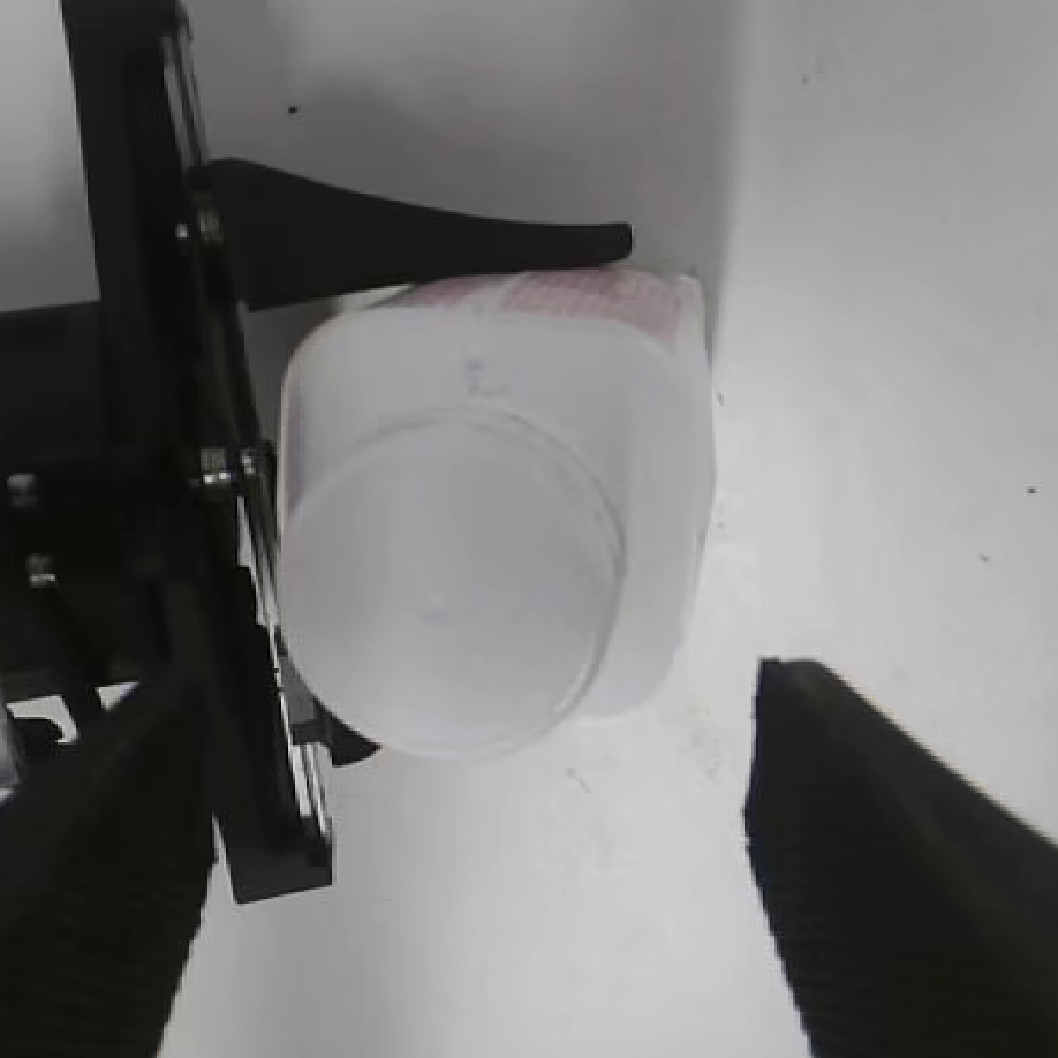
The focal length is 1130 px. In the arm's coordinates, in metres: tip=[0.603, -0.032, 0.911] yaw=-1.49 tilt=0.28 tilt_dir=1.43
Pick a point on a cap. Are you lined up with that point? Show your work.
Cap: pixel (455, 577)
Spot straight below the gripper: (494, 723)
Gap right in the picture ≈ -0.006 m
Gap up in the picture ≈ 0.017 m
Picture right, in the arm's axes = (cos(yaw), sin(yaw)) = (cos(-1.49), sin(-1.49)) = (0.081, -0.997)
Picture up, in the arm's axes = (-sin(yaw), cos(yaw)) = (0.997, 0.081)
Move = gap right × picture right + gap up × picture up = -0.006 × (0.081, -0.997) + 0.017 × (0.997, 0.081) = (0.016, 0.007) m
Target = tip + move = (0.603, -0.032) + (0.016, 0.007) = (0.619, -0.025) m
Length of the move = √(0.016² + 0.007²) = 0.017 m
Lined up (within 0.02 m)? 0.017 < 0.02, so yes
